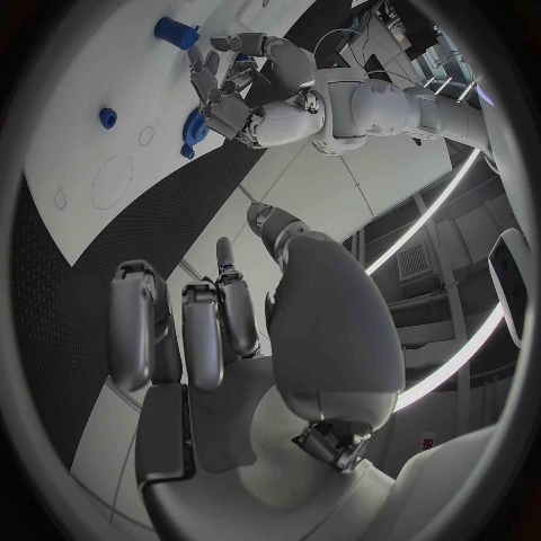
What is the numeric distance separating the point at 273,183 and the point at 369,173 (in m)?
0.831

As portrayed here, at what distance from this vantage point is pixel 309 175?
1.238 m

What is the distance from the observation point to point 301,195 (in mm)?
1335

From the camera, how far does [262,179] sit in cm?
126.1

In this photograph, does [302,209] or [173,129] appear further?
[302,209]

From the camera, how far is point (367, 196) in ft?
4.004

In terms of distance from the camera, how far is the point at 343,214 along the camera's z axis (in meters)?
1.356

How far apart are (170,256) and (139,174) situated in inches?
19.78

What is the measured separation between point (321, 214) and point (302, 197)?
23.4 cm

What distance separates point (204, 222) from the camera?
0.826m

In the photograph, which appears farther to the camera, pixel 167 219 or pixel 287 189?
pixel 287 189

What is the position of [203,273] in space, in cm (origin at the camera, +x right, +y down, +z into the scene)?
(-57.1, 3.2, 131.3)

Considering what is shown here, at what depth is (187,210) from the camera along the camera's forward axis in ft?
1.542

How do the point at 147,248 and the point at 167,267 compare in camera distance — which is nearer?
the point at 147,248

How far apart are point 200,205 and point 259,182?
2.753 ft

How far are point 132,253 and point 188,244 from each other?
519 mm

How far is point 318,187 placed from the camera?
1276 millimetres

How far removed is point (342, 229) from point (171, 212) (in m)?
1.505

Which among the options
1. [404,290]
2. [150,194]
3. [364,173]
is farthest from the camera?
[404,290]

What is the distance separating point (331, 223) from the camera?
4.674 feet

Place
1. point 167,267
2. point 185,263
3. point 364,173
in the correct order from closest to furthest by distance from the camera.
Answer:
point 167,267 < point 364,173 < point 185,263

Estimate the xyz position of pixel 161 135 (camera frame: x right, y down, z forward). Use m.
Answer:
(-0.150, -0.153, 0.155)

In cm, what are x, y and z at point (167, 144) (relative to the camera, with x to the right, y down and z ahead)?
(-15.6, -15.7, 17.9)
